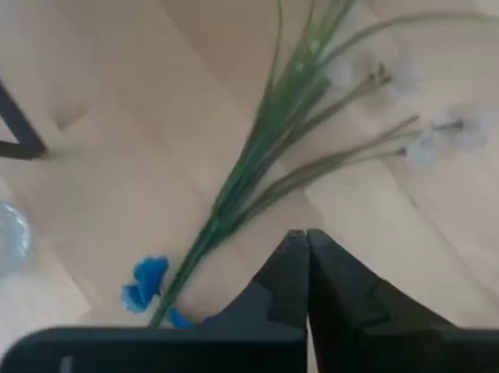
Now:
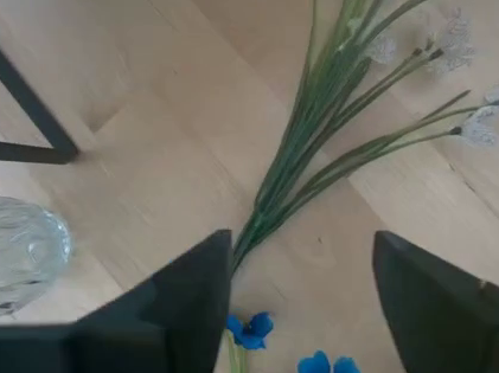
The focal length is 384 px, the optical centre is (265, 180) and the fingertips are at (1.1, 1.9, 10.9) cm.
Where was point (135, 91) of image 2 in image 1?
[105, 95]
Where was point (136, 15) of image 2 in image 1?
[110, 22]
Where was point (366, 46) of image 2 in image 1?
[324, 67]
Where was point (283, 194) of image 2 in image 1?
[241, 202]
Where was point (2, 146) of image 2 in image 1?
out of view
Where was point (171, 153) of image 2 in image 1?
[136, 156]
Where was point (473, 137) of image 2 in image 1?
[416, 158]
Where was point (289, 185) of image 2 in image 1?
[247, 193]
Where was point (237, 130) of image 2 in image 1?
[200, 139]
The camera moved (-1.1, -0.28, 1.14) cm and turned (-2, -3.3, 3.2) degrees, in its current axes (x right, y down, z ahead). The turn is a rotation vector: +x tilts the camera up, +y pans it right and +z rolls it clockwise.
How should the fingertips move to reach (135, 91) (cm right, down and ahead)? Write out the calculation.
In image 1: (105, 95)
Lens distortion: small, but the point shifts too little to triangulate reliably
Depth ≈ 21.9 cm
Right of the camera = (x − centre x) × depth / focal length = (135 − 265) × 21.9 / 384 = -7.4 cm
Down from the camera = (y − centre y) × depth / focal length = (91 − 180) × 21.9 / 384 = -5.1 cm
Offset = (right, down, depth) − fingertips = (-7.4, -5.1, 21.9) − (1.1, 1.9, 10.9) = (-8.5, -7.0, 11.0) cm
Would the fingertips close on that exact spot? no
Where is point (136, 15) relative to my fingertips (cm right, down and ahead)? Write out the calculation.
In image 1: (110, 22)
Lens distortion: small, but the point shifts too little to triangulate reliably
Depth ≈ 21.8 cm
Right of the camera = (x − centre x) × depth / focal length = (136 − 265) × 21.8 / 384 = -7.3 cm
Down from the camera = (y − centre y) × depth / focal length = (15 − 180) × 21.8 / 384 = -9.4 cm
Offset = (right, down, depth) − fingertips = (-7.3, -9.4, 21.8) − (1.1, 1.9, 10.9) = (-8.4, -11.3, 10.9) cm
Would the fingertips close on that exact spot? no
